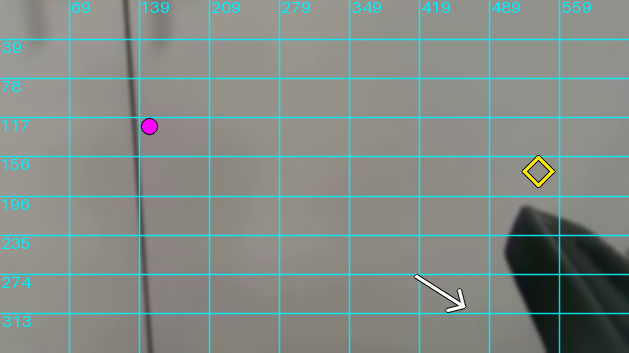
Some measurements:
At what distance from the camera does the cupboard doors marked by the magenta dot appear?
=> approximately 50.0 centimetres
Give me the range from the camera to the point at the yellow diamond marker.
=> approximately 57.0 centimetres
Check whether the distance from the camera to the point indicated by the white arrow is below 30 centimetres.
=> nope
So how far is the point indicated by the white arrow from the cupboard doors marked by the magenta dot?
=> approximately 31.2 centimetres
